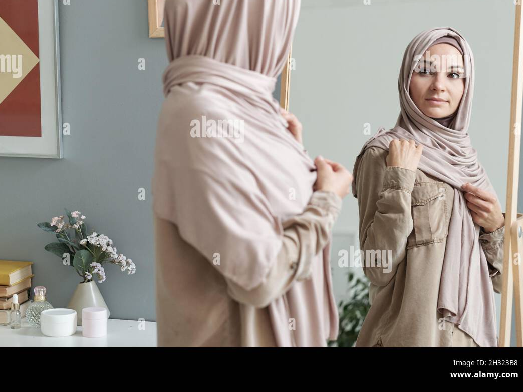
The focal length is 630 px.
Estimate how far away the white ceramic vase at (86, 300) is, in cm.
224.0
